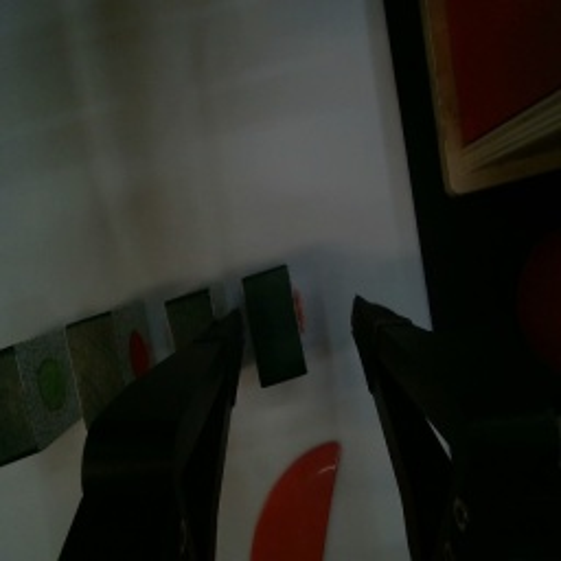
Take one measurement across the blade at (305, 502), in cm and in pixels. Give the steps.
True span ≈ 3.3 cm
Endpoints: (269, 496), (329, 506)
Span in pixels = √((329 − 269)² + (506 − 496)²) = 61 px
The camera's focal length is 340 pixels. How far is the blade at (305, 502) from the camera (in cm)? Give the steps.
Distance = focal length × true span / span in pixels = 340 × 3.3 / 61 = 18.4 cm
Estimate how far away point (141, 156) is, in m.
0.177
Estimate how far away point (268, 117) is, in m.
0.178
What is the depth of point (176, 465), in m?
0.071
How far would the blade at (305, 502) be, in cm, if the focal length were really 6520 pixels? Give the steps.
Distance = focal length × true span / span in pixels = 6520 × 3.3 / 61 = 352.7 cm
